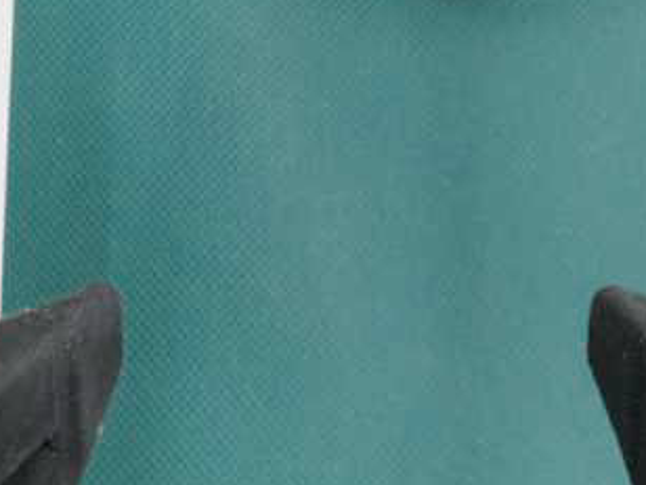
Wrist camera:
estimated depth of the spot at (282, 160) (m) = 0.248
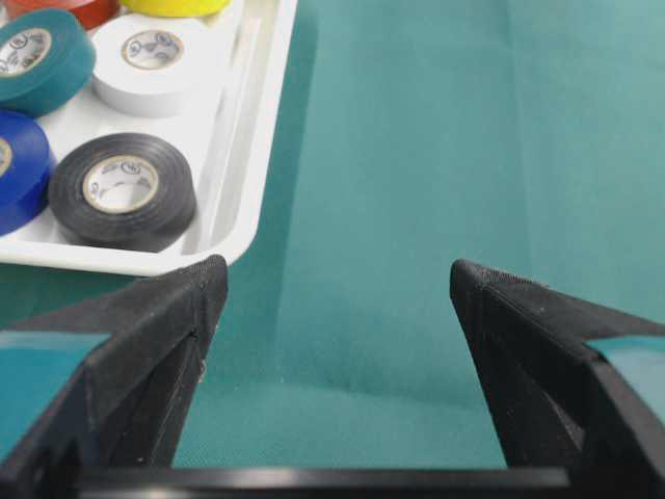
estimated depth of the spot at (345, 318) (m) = 0.318
